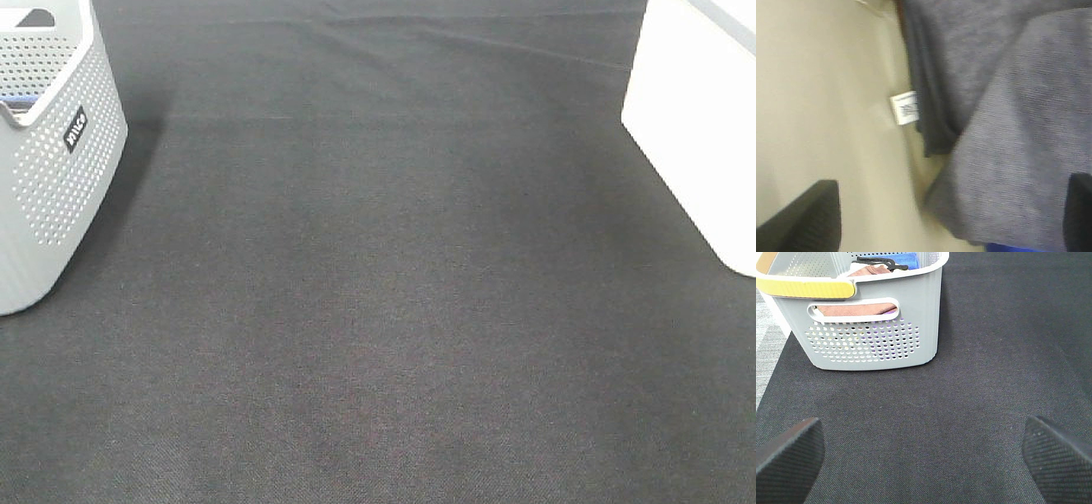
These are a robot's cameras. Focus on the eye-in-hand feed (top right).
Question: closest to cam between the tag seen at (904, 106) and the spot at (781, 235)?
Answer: Pretty sure it's the spot at (781, 235).

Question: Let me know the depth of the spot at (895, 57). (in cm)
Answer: 37.6 cm.

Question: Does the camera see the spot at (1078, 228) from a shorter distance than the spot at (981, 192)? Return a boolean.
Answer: true

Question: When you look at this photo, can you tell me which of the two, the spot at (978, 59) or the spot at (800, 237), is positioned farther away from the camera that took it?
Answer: The spot at (978, 59) lies farther out.

